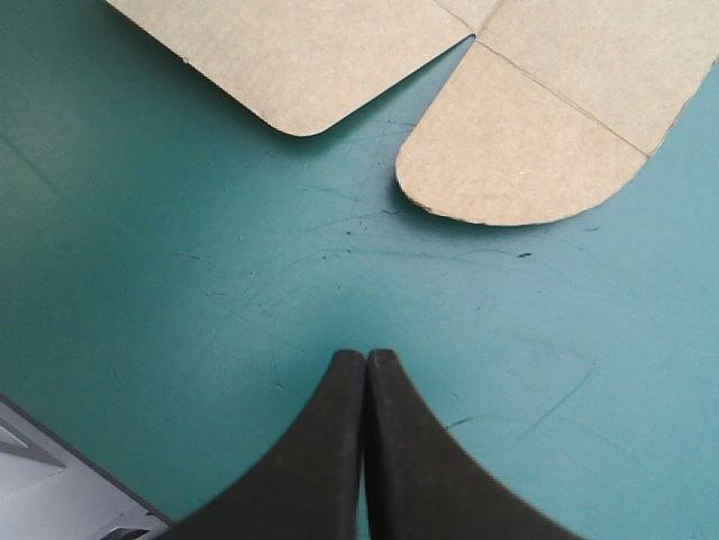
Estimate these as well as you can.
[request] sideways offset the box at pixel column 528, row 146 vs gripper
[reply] Should be 7.6 cm to the right.
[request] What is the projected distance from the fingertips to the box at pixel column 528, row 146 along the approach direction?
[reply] Still 15.2 cm.
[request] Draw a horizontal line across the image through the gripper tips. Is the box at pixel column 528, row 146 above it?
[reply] Yes.
